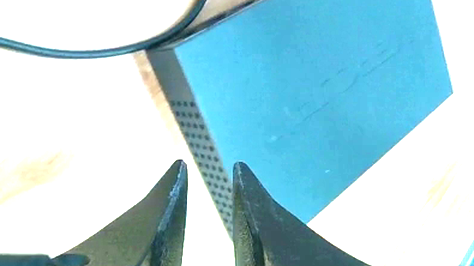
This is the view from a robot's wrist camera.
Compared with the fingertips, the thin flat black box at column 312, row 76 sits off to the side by 1.8 in right.
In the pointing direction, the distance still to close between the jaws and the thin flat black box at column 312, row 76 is 2.6 in.
